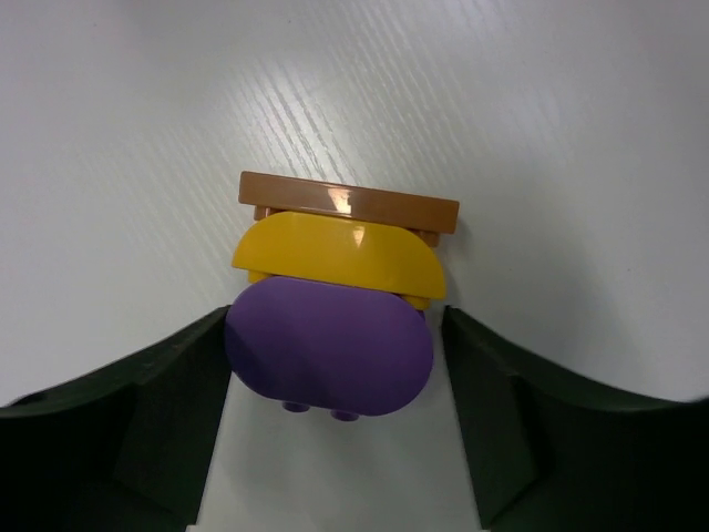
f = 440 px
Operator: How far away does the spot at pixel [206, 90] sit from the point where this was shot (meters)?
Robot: 0.155 m from the camera.
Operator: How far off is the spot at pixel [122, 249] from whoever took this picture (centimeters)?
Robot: Around 16.4 cm.
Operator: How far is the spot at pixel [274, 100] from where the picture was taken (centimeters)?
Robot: That's 15.3 cm.
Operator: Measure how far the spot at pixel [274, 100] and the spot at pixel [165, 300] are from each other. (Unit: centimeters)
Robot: They're about 8.5 cm apart.
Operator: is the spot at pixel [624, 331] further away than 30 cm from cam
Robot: No
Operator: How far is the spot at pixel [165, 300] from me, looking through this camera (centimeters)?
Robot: Close to 16.4 cm.
